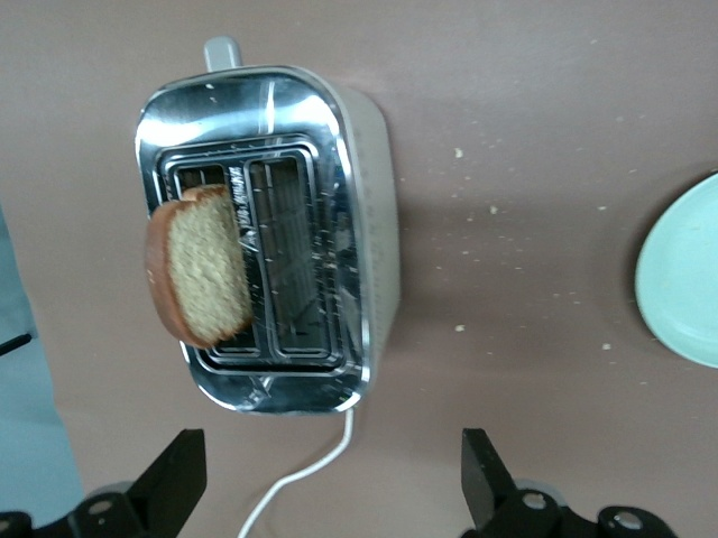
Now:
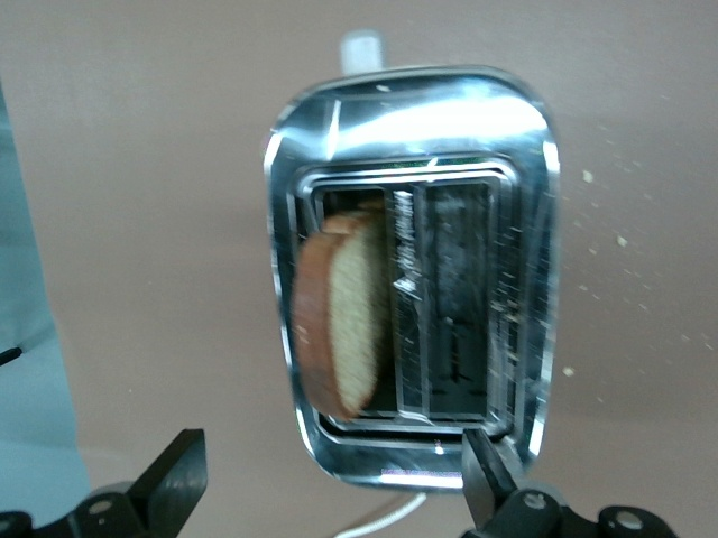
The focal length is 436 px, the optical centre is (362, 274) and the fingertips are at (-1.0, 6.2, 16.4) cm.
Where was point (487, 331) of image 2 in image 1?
[313, 277]
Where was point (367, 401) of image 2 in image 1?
[227, 336]
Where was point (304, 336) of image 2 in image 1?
[151, 278]
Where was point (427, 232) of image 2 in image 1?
[257, 197]
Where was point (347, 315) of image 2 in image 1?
[195, 264]
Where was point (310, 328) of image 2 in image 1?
[154, 271]
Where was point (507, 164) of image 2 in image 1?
[308, 141]
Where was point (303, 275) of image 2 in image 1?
[150, 231]
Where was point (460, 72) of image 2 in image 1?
[263, 71]
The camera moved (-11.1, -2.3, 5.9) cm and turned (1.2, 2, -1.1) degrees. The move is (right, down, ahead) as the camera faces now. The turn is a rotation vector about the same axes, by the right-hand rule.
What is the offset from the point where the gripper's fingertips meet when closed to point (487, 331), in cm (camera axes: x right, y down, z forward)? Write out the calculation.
Match in image 1: (313, 277)
Lens distortion: small
Without the rotation = (313, 277) rotated by (-1.2, -2, 1.1) degrees = (297, 285)
Disparity in x = 297 - 487 = -190 px
Pixels from centre = 297 - 362 = -65 px
Depth = (focal length · move right - pixels from centre · move ahead) / disparity = (436 · (-11.1) - (-65) · 5.9) / (-190) = (-4839.6 - (-383.5)) / (-190) = -4456.1 / (-190) = 23.5 cm
Right of the camera = (x - centre x) · depth / focal length = (487 - 362) · 23.5 / 436 = 6.7 cm
Down from the camera = (y - centre y) · depth / focal length = (331 - 274) · 23.5 / 436 = 3.1 cm
From the fingertips = (right, down, depth) - fingertips = (6.7, 3.1, 23.5) - (-1.0, 6.2, 16.4) = (7.7, -3.1, 7.1) cm
Between the fingers? no
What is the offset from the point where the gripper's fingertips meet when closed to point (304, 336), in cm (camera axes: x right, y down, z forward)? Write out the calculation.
Match in image 1: (151, 278)
Lens distortion: small
Without the rotation = (151, 278) rotated by (-1.2, -2, 1.1) degrees = (132, 283)
Disparity in x = 132 - 304 = -172 px
Pixels from centre = 132 - 362 = -230 px
Depth = (focal length · move right - pixels from centre · move ahead) / disparity = (436 · (-11.1) - (-230) · 5.9) / (-172) = (-4839.6 - (-1357)) / (-172) = -3482.6 / (-172) = 20.2 cm
Right of the camera = (x - centre x) · depth / focal length = (304 - 362) · 20.2 / 436 = -2.7 cm
Down from the camera = (y - centre y) · depth / focal length = (336 - 274) · 20.2 / 436 = 2.9 cm
From the fingertips = (right, down, depth) - fingertips = (-2.7, 2.9, 20.2) - (-1.0, 6.2, 16.4) = (-1.7, -3.3, 3.8) cm
Between the fingers? no
